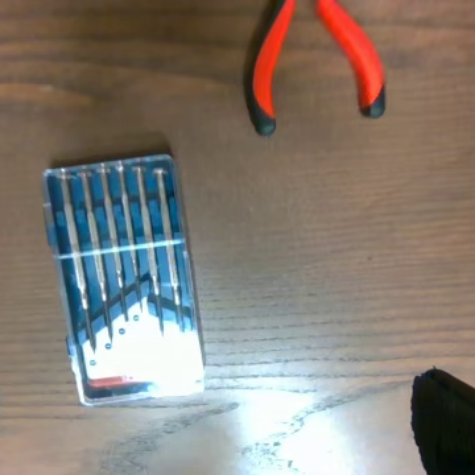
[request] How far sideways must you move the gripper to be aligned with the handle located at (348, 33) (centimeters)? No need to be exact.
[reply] Should be 7 cm to the right.
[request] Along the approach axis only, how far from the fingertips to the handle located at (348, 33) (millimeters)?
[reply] 174 mm ahead.
